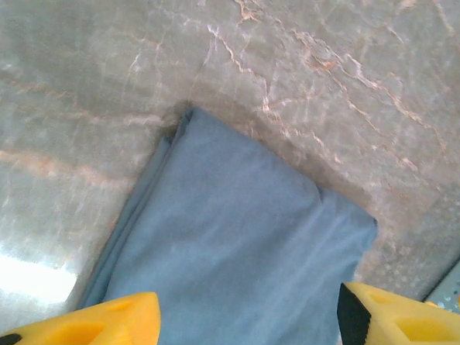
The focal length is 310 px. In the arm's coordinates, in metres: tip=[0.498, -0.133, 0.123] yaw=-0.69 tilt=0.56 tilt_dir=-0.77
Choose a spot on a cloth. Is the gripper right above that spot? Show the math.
Cloth: pixel (245, 248)
Where the gripper would land: (153, 177)
Gap right in the picture ≈ 0.049 m
Gap up in the picture ≈ -0.062 m
Picture right, in the arm's axes = (cos(yaw), sin(yaw)) = (cos(-0.69), sin(-0.69)) = (0.771, -0.637)
Picture up, in the arm's axes = (-sin(yaw), cos(yaw)) = (0.637, 0.771)
Move = gap right · picture right + gap up · picture up = 0.049 · (0.771, -0.637) + (-0.062) · (0.637, 0.771) = (-0.002, -0.079) m
New position = tip + move = (0.498, -0.133) + (-0.002, -0.079) = (0.496, -0.212) m
Length of the move = √((-0.002)² + (-0.079)²) = 0.079 m
Lined up (within 0.02 m)? 0.079 ≥ 0.02, so no
